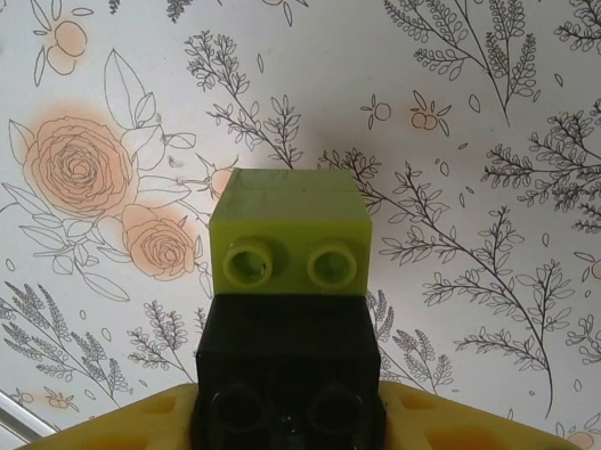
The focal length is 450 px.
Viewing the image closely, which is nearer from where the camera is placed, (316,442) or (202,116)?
(316,442)

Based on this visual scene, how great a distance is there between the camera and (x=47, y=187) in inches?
6.35

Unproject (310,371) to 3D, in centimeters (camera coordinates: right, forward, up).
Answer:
(0.2, 7.8, -2.6)

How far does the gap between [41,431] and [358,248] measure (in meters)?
0.206

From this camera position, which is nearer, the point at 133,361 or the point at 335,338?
the point at 335,338

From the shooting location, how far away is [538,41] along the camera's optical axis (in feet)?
0.476

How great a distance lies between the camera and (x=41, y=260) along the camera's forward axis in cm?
17.3

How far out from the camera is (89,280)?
6.96 inches

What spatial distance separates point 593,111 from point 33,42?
188mm

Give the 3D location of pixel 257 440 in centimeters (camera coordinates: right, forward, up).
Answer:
(-0.8, 8.0, -4.0)

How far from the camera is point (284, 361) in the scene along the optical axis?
0.077m

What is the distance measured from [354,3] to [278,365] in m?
0.114

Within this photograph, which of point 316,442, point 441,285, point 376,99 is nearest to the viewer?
point 316,442

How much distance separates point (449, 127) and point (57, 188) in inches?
5.63

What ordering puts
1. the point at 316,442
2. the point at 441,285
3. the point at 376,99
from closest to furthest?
the point at 316,442
the point at 376,99
the point at 441,285

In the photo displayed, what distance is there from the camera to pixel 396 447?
6.9 centimetres

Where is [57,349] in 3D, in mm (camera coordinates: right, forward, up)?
(-107, 190, -55)

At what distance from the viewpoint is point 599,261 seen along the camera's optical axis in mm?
176

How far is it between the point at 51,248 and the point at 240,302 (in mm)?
119

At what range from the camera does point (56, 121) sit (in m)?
0.152

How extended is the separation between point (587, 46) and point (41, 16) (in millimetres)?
175

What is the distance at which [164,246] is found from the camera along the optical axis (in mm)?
171
